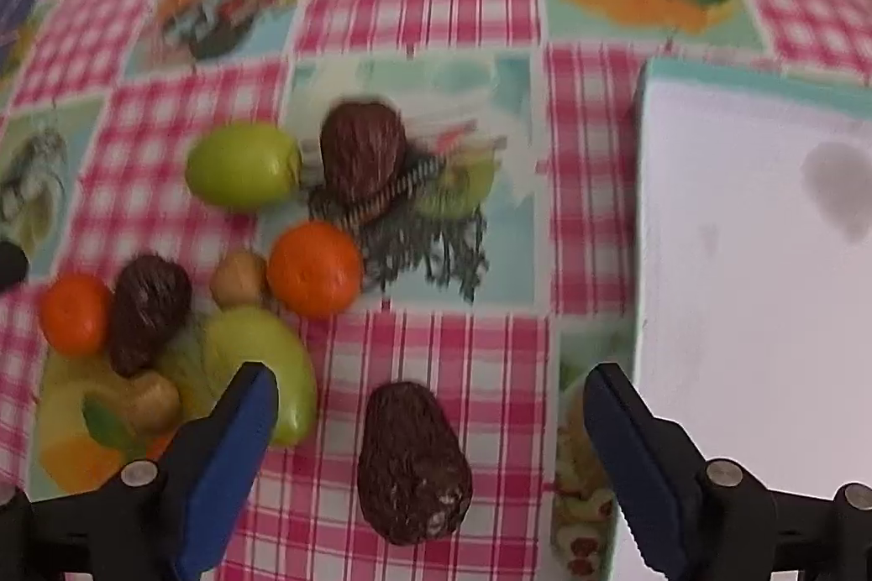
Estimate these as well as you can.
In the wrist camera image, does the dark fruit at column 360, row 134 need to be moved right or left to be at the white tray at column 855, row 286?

right

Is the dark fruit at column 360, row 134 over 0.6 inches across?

yes

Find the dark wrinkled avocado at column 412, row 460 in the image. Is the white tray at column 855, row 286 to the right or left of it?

right

